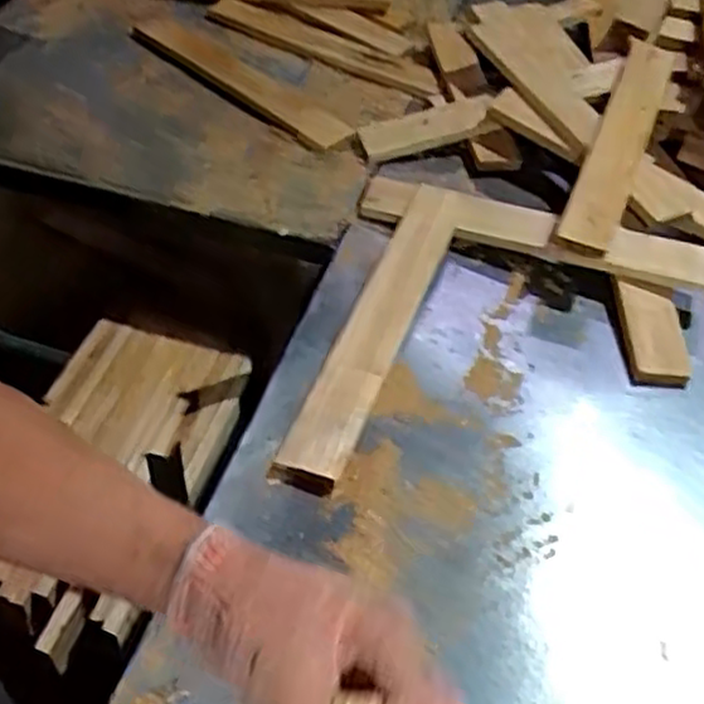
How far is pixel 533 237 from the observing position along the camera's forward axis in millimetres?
1038

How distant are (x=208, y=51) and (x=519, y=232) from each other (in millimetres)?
721

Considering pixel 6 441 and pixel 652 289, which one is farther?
pixel 652 289

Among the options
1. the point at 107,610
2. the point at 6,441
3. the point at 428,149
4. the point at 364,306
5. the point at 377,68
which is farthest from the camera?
the point at 377,68

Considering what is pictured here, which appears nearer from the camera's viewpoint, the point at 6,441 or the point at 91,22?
the point at 6,441

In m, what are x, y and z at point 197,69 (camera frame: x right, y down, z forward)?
(-0.270, -0.492, 1.405)

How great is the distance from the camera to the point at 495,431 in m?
0.893

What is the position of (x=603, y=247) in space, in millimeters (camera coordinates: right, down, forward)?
(320, -133, 1013)

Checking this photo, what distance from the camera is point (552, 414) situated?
92.7 centimetres

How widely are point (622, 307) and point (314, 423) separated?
1.398 ft

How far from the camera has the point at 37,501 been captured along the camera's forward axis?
16.45 inches

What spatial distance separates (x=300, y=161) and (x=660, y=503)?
71.3 centimetres

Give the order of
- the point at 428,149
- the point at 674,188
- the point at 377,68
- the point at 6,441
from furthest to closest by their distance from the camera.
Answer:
the point at 377,68, the point at 428,149, the point at 674,188, the point at 6,441

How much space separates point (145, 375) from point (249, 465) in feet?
1.341

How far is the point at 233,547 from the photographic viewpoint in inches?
16.22

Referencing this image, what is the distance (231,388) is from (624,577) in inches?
23.05

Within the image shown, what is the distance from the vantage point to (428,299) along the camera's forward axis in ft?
3.333

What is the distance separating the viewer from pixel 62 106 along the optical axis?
1.375 m

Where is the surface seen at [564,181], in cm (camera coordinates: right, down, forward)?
(31.1, -24.8, 116.4)

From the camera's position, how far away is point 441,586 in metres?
0.774

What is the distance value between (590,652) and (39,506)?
21.10 inches

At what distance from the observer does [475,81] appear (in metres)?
1.375

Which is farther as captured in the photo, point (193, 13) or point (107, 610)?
point (193, 13)
